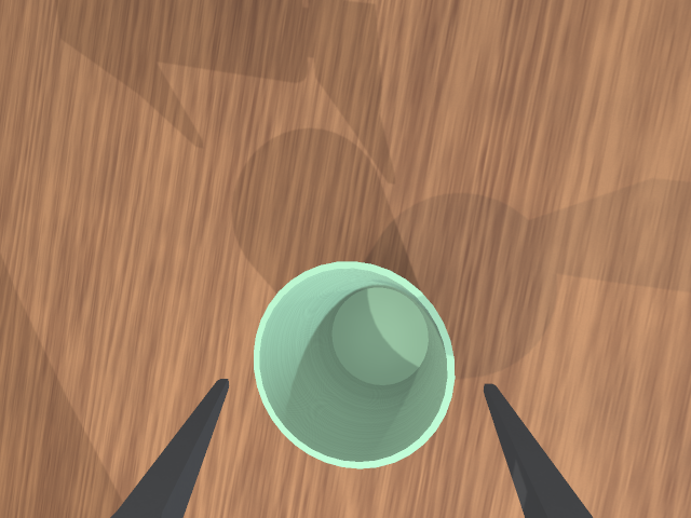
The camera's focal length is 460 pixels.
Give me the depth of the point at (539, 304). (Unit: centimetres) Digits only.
25.1
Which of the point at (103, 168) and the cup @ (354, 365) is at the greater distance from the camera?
point at (103, 168)
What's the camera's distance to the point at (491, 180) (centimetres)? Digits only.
25.7
